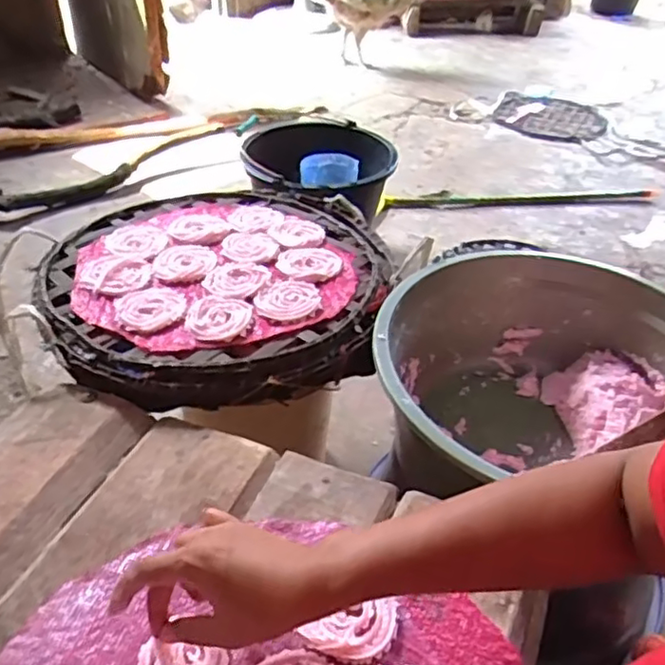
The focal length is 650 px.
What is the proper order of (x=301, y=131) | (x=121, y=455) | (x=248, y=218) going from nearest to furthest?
(x=121, y=455)
(x=248, y=218)
(x=301, y=131)

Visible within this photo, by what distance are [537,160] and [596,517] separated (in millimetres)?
1673

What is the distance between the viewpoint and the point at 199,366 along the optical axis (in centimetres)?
66.7

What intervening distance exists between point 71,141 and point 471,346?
60.86 inches

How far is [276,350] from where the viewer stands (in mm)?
698

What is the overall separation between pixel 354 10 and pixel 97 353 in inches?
81.00

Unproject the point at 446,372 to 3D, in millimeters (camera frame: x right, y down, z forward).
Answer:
(162, 58, 931)

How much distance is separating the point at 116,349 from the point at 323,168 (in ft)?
2.87

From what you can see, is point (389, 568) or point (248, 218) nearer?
point (389, 568)

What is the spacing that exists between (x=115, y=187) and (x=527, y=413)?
131.8cm

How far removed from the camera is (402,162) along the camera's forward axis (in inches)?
74.13

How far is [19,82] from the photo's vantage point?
2366 millimetres

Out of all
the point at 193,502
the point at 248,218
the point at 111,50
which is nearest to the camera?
the point at 193,502

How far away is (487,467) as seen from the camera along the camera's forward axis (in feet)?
1.91

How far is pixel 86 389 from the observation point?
2.272 ft

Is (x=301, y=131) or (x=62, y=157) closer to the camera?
(x=301, y=131)

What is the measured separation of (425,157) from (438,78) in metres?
0.68

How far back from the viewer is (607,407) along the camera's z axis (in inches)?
31.33

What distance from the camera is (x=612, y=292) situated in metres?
0.85

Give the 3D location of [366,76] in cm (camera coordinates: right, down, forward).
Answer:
(12.9, -97.8, 248.8)

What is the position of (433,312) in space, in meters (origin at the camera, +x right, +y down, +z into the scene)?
(0.134, -0.027, 0.862)

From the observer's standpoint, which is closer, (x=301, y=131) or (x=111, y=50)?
(x=301, y=131)

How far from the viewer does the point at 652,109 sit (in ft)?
7.49
